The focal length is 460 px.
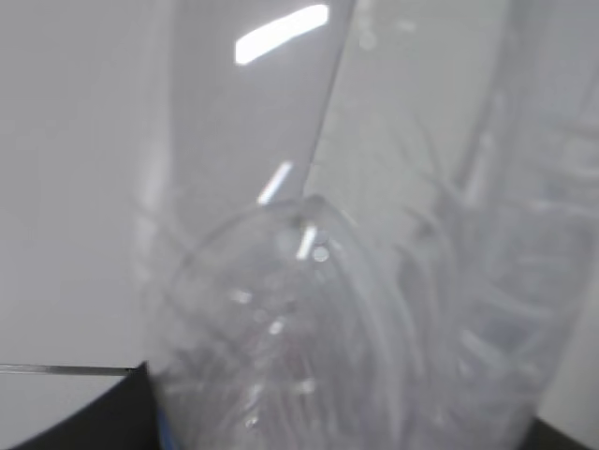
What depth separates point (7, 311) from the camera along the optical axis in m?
0.312

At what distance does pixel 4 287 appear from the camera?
0.308 m

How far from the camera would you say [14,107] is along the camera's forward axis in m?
0.278

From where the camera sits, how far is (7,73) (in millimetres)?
273

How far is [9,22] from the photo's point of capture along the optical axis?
0.266 meters

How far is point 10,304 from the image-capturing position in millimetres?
312

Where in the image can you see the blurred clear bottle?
(356,310)

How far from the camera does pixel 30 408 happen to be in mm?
346

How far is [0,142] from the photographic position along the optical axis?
282mm
